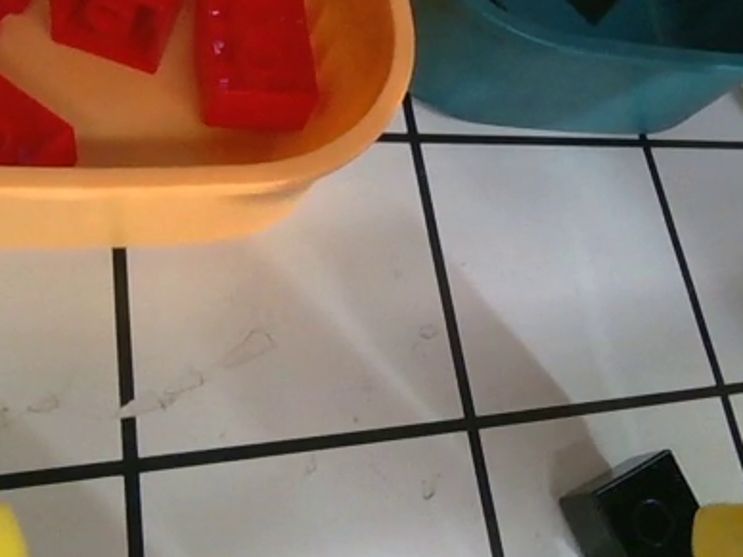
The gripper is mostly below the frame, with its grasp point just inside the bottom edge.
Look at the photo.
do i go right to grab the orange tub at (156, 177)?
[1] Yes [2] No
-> 2
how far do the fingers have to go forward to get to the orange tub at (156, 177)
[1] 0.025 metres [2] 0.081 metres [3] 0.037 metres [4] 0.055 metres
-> 2
